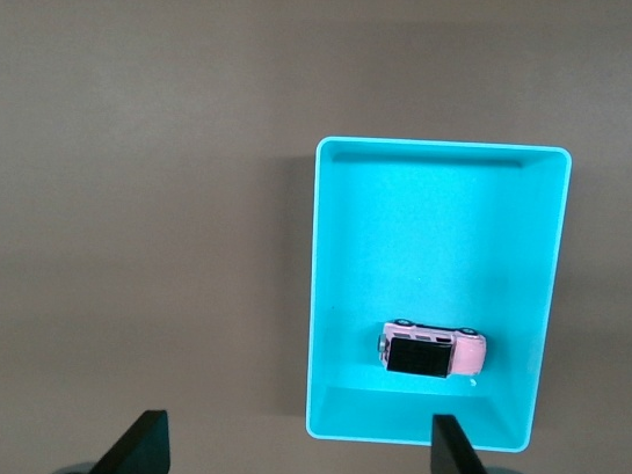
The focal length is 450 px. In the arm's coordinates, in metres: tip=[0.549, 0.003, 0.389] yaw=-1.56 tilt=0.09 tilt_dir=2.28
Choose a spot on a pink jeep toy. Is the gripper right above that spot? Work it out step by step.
Pink jeep toy: at (412, 348)
Where the gripper would land: (343, 253)
Error right in the image ~ 0.081 m
Error up in the image ~ -0.102 m
Image right, in the arm's axes = (cos(yaw), sin(yaw)) = (cos(-1.56), sin(-1.56)) = (0.011, -1.000)
Image up, in the arm's axes = (-sin(yaw), cos(yaw)) = (1.000, 0.011)
Move = error right * image right + error up * image up = 0.081 * (0.011, -1.000) + (-0.102) * (1.000, 0.011) = (-0.101, -0.082) m
Target = tip + move = (0.549, 0.003) + (-0.101, -0.082) = (0.448, -0.079) m
Length of the move = sqrt((-0.101)**2 + (-0.082)**2) = 0.130 m
Lined up (within 0.02 m)? 0.130 >= 0.02, so no
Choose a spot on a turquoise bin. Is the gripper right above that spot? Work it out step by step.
Turquoise bin: at (437, 232)
Where the gripper would land: (343, 253)
Error right in the image ~ 0.113 m
Error up in the image ~ 0.027 m
Image right, in the arm's axes = (cos(yaw), sin(yaw)) = (cos(-1.56), sin(-1.56)) = (0.011, -1.000)
Image up, in the arm's axes = (-sin(yaw), cos(yaw)) = (1.000, 0.011)
Move = error right * image right + error up * image up = 0.113 * (0.011, -1.000) + 0.027 * (1.000, 0.011) = (0.028, -0.113) m
Target = tip + move = (0.549, 0.003) + (0.028, -0.113) = (0.577, -0.110) m
Length of the move = sqrt(0.028**2 + (-0.113)**2) = 0.116 m
Lined up (within 0.02 m)? 0.116 >= 0.02, so no
